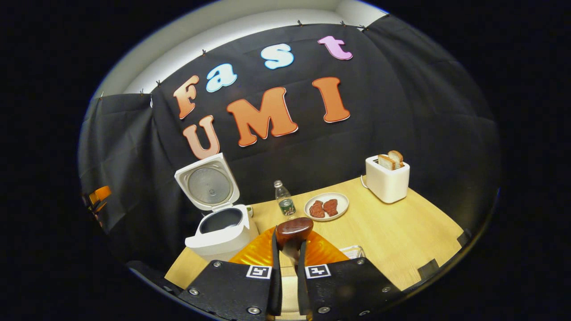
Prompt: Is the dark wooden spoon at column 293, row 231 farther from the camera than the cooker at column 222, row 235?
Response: No

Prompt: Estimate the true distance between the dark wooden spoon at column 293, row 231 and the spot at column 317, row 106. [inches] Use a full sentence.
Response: A string stretched from the dark wooden spoon at column 293, row 231 to the spot at column 317, row 106 would measure 28.2 in.

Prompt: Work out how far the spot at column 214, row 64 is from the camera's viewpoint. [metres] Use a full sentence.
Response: The depth of the spot at column 214, row 64 is 0.610 m.

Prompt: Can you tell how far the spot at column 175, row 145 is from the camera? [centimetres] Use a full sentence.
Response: From the lens, the spot at column 175, row 145 is about 78.8 cm away.

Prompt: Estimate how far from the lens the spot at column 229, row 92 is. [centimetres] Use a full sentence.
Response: From where the picture was taken, the spot at column 229, row 92 is about 67.5 cm away.

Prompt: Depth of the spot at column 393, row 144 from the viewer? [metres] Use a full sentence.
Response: From where the picture was taken, the spot at column 393, row 144 is about 0.691 m away.

